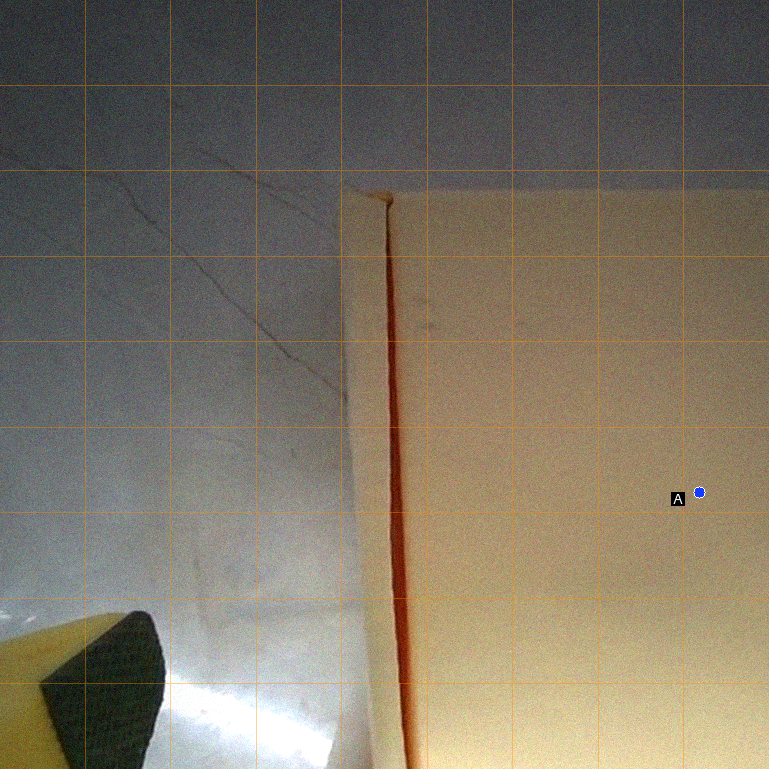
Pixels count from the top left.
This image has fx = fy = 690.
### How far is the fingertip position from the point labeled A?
The gap is 4.5 cm.

